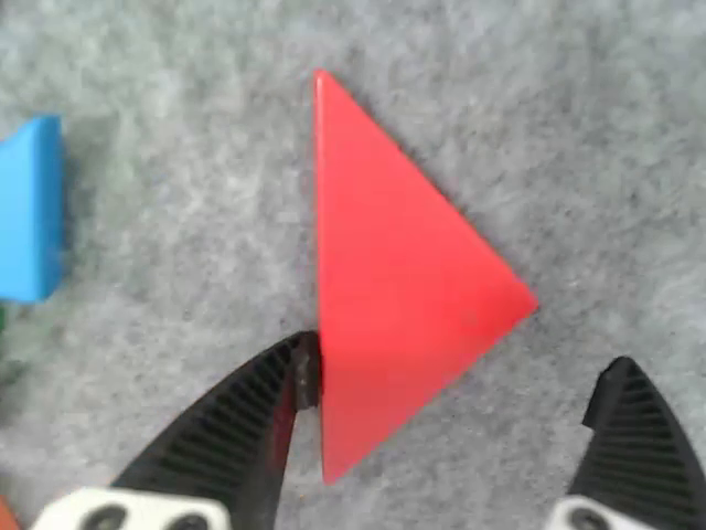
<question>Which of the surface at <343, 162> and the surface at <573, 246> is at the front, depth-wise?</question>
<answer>The surface at <343, 162>.</answer>
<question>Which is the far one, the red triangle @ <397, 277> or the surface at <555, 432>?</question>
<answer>The surface at <555, 432>.</answer>
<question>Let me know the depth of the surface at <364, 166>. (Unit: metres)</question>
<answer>0.095 m.</answer>
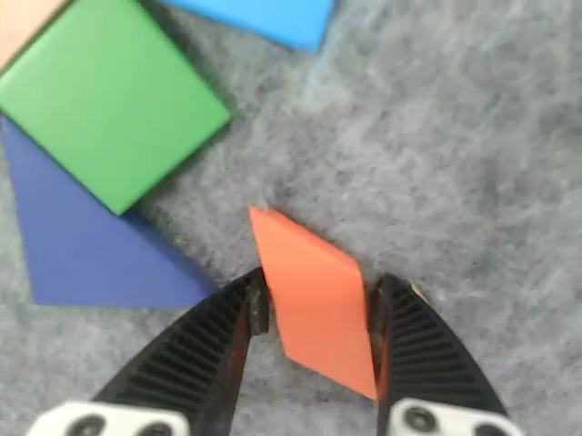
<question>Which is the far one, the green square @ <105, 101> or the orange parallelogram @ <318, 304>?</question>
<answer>The orange parallelogram.</answer>
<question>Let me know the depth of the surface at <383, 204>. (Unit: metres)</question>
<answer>0.110 m.</answer>
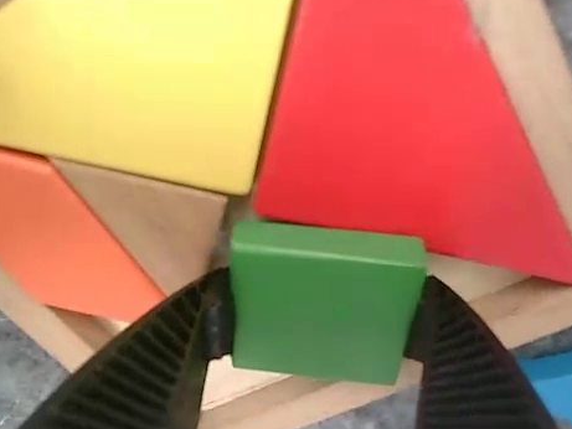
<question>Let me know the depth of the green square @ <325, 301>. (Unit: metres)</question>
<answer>0.110 m.</answer>
